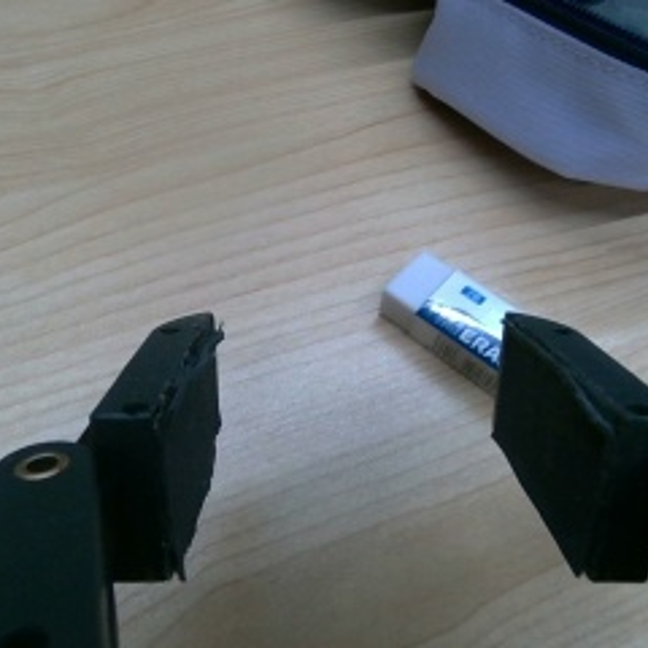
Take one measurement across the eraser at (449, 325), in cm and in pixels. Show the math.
Physical size ~ 1.9 cm
Endpoints: (432, 349), (480, 284)
Size in the image = sqrt((480 - 432)**2 + (349 - 284)**2) = 81 px
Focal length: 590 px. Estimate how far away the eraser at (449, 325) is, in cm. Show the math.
Depth = focal length * physical size / size in the image = 590 * 1.9 / 81 = 13.8 cm
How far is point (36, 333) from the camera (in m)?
0.14
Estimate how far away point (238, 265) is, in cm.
15.6
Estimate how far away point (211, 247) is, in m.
0.16
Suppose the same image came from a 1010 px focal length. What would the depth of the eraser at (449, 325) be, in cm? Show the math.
Depth = focal length * physical size / size in the image = 1010 * 1.9 / 81 = 23.7 cm
